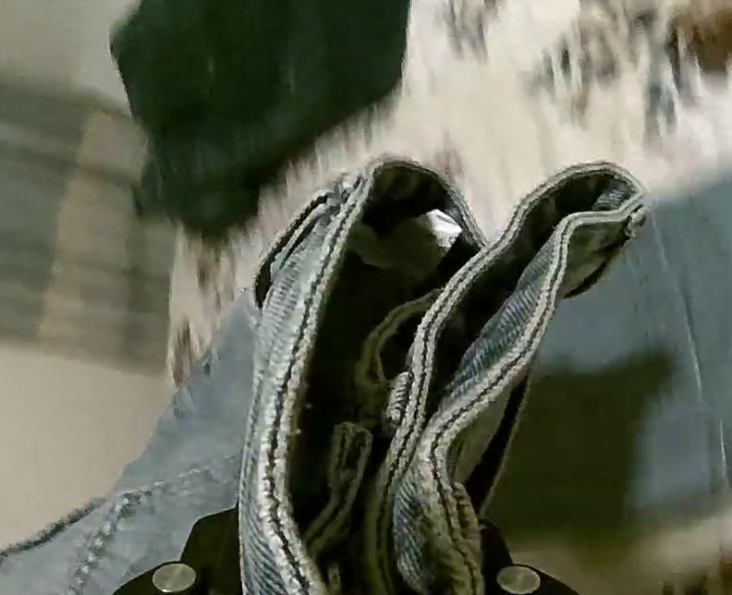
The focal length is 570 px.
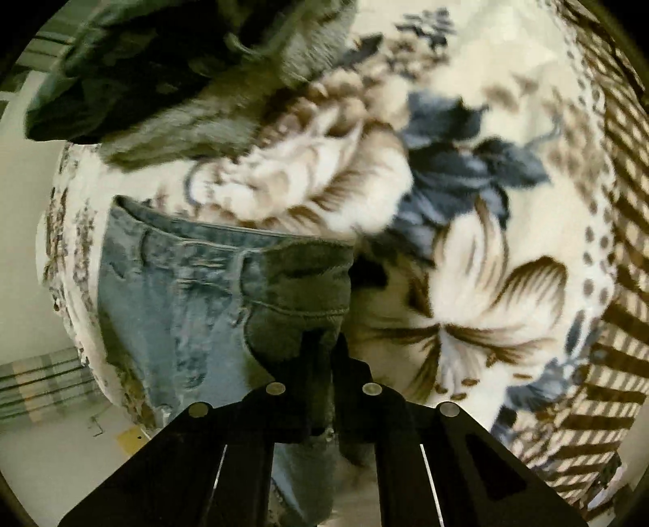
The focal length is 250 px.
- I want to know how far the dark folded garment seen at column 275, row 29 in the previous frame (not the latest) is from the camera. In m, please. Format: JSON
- {"result_m": 1.018}
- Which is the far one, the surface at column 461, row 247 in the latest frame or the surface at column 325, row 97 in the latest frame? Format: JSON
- {"result": "surface at column 325, row 97 in the latest frame"}
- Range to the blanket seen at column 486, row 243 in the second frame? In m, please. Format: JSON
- {"result_m": 0.100}
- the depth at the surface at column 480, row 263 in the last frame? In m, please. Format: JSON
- {"result_m": 0.102}
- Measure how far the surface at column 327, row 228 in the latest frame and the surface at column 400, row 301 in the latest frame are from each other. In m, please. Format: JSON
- {"result_m": 0.052}
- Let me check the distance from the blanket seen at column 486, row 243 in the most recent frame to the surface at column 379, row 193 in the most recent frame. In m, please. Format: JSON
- {"result_m": 0.059}
